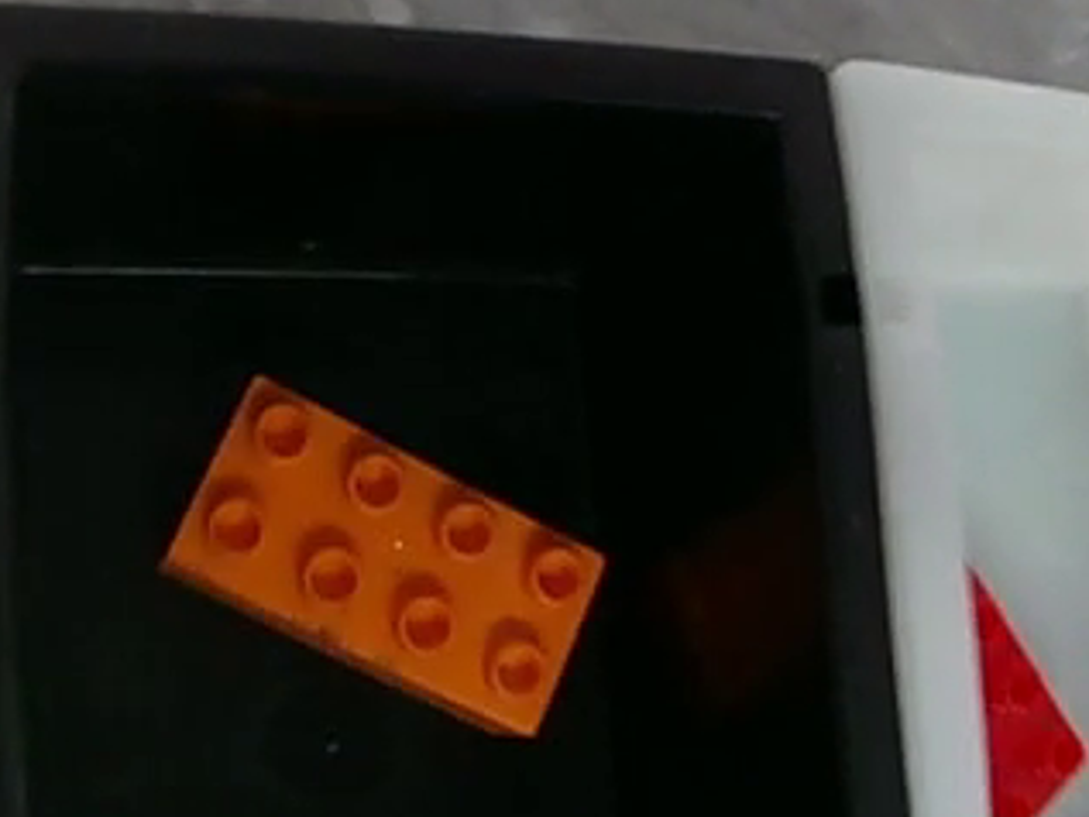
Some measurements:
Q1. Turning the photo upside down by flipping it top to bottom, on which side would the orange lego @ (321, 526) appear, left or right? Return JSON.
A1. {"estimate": "left"}

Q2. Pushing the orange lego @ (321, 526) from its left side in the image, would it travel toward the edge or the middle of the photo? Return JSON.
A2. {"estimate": "the middle"}

